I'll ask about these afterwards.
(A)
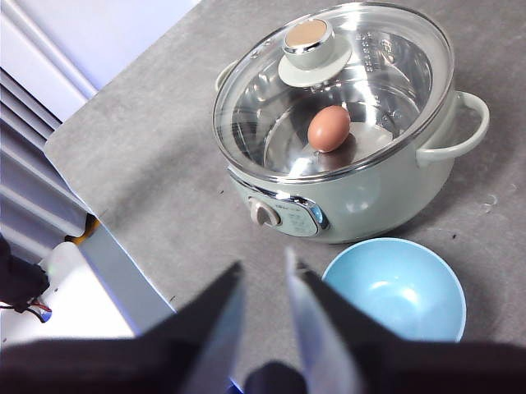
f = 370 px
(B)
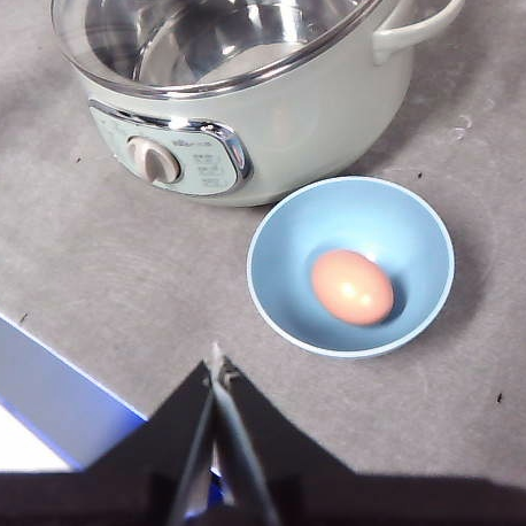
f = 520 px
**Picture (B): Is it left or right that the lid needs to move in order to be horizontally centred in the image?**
right

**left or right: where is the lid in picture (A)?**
right

